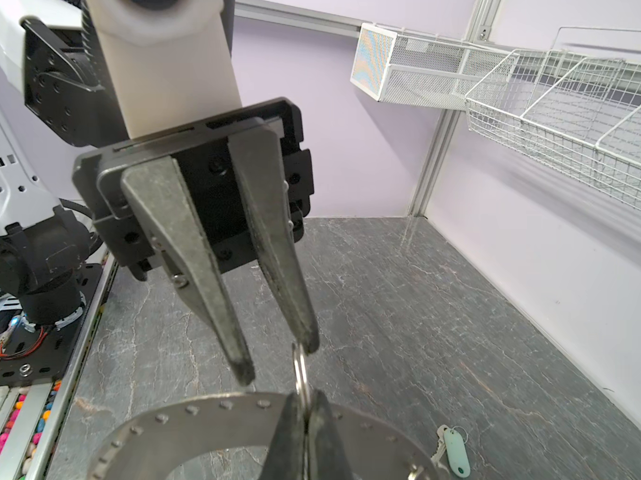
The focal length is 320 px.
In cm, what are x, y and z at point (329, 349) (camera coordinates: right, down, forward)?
(1.2, 14.8, 46.9)

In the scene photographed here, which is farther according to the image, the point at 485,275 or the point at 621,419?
the point at 485,275

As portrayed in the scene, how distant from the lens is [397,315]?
0.554 metres

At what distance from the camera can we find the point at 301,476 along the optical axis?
70mm

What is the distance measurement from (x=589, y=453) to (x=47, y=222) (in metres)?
0.710

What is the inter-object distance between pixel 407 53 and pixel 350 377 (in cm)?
57.3

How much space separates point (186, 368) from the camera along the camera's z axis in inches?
16.00

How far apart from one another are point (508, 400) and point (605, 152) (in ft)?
1.030

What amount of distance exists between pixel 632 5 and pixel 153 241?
68.7 cm

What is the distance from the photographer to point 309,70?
0.671 metres

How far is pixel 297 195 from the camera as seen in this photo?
0.552 feet

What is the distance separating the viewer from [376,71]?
570mm

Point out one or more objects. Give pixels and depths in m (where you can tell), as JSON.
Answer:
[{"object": "pale green tag", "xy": [457, 453], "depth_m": 0.383}, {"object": "table", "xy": [409, 299], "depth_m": 0.593}, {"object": "key ring", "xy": [302, 373]}]

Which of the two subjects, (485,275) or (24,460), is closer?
(24,460)

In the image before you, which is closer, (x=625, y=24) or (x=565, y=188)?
(x=625, y=24)

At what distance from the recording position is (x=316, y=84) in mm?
688

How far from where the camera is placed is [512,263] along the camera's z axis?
0.664 m

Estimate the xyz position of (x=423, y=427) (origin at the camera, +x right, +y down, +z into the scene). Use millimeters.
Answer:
(124, 214, 402)
